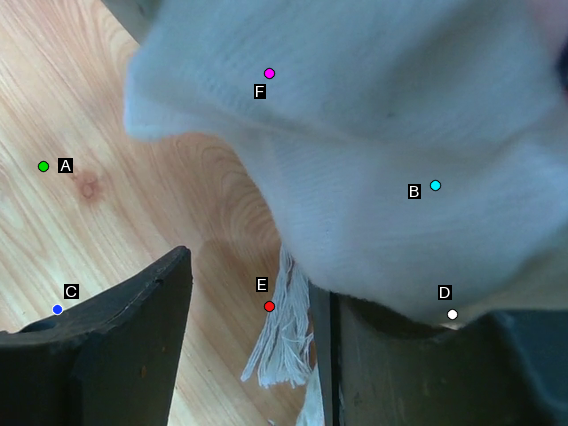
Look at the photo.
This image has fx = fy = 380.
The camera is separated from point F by 60 millimetres.
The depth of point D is 81 millimetres.
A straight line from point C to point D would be 158 millimetres long.
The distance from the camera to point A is 164 millimetres.
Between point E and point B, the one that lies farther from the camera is point E.
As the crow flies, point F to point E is 114 millimetres.
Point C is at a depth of 161 millimetres.
